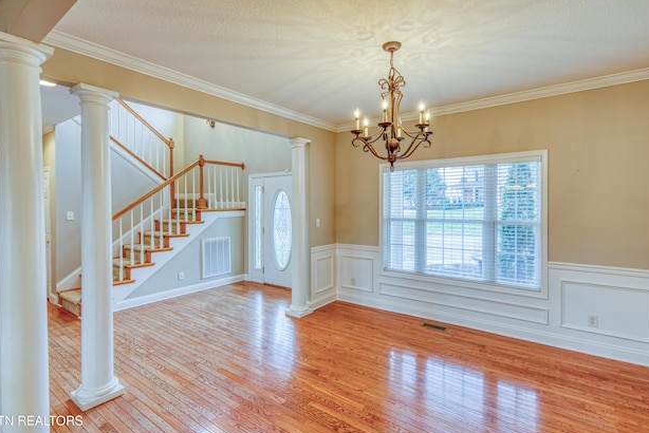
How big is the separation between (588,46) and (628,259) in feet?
6.48

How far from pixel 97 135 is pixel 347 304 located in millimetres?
3690

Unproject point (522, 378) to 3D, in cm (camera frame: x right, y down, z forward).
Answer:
(169, 139, 280)

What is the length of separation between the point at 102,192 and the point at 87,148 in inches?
13.0

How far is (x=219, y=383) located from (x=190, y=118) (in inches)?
251

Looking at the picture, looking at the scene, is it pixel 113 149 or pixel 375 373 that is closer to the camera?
pixel 375 373

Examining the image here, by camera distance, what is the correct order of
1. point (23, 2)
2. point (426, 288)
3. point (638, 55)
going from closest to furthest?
point (23, 2)
point (638, 55)
point (426, 288)

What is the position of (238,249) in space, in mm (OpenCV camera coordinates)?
(-1665, 645, 6346)

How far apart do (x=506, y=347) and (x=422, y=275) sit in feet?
4.03

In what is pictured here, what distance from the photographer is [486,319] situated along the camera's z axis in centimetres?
384

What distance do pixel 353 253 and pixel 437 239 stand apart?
4.17ft

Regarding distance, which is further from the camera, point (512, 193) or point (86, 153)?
point (512, 193)

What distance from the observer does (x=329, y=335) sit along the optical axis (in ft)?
12.3

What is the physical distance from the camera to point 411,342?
11.6 ft

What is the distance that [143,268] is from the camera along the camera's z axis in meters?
4.89

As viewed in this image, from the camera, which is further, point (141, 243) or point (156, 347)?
point (141, 243)

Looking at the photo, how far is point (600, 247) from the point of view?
3.19 metres

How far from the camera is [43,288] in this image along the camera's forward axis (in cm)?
190

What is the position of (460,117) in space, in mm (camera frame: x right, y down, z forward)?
(1637, -1191, 3950)

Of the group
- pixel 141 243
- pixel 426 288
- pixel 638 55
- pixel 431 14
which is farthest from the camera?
pixel 141 243

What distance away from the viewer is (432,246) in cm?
420

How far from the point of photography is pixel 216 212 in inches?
233

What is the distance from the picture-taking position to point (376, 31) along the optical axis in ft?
7.37
